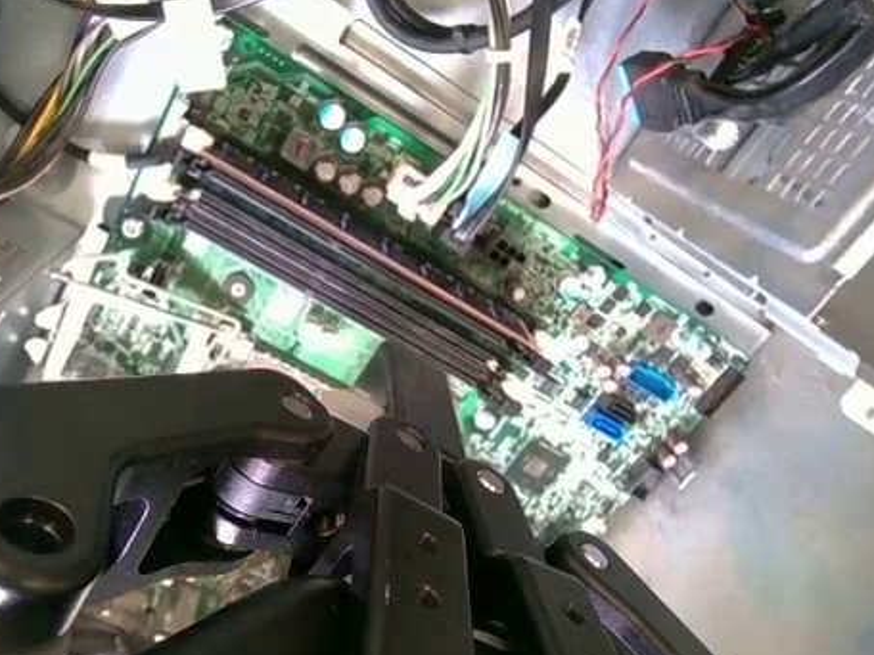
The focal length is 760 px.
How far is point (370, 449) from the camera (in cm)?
11.8
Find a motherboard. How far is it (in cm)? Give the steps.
Pixel: (585, 382)
Edge pixels: (156, 200), (654, 488)
Size in the image = sqrt((654 - 156)**2 + (488 - 200)**2) = 575 px
Real size ~ 23.2 cm
Depth = focal length * real size / size in the image = 760 * 23.2 / 575 = 30.7 cm
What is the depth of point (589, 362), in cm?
30.8
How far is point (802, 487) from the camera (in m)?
0.267
